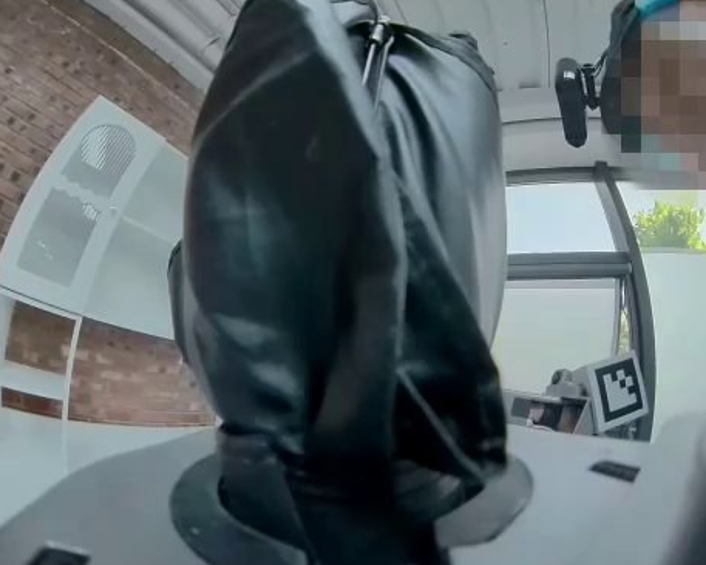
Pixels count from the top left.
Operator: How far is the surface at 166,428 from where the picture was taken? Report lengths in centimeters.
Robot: ~77 centimeters
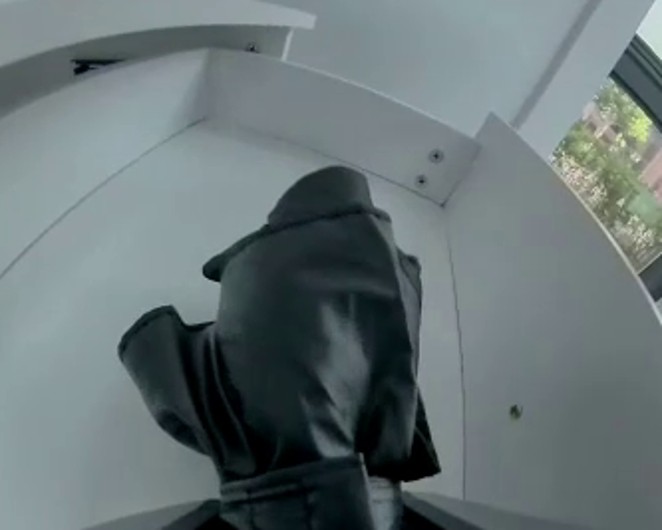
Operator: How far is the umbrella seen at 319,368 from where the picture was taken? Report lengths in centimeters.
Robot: ~8 centimeters
